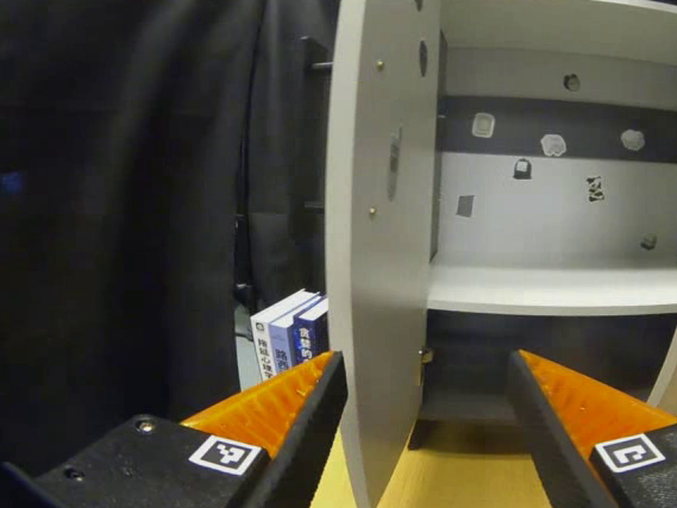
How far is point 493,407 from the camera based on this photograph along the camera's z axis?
0.47 m

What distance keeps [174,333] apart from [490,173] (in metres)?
0.76

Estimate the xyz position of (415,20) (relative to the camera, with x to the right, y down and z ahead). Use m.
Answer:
(0.054, -0.215, 0.251)

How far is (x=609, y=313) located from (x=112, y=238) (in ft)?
2.50

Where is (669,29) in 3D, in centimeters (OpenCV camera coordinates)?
(45.9, -35.3, 29.1)

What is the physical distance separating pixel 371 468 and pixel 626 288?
0.42 metres

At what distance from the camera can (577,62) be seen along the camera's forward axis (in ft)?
1.65

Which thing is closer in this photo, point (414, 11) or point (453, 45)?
point (414, 11)

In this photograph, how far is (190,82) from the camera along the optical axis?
0.62m

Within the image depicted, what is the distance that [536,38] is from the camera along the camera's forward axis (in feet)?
1.53

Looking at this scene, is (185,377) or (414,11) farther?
(185,377)

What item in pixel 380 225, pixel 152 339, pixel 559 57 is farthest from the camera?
pixel 152 339

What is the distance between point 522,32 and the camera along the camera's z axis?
45.6 cm

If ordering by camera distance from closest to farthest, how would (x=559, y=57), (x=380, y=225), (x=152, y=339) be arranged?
(x=380, y=225) < (x=559, y=57) < (x=152, y=339)

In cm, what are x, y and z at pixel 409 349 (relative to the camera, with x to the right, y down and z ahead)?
(6.6, 10.8, 36.1)

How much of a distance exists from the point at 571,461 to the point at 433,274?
1.583 feet

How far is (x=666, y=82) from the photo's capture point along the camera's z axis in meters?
0.44

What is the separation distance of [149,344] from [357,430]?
26.45 inches

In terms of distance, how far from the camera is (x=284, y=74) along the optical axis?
713 mm

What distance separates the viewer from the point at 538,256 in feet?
2.06

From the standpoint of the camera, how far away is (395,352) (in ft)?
1.01

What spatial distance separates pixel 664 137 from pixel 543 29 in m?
0.34

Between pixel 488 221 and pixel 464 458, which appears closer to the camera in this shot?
pixel 464 458
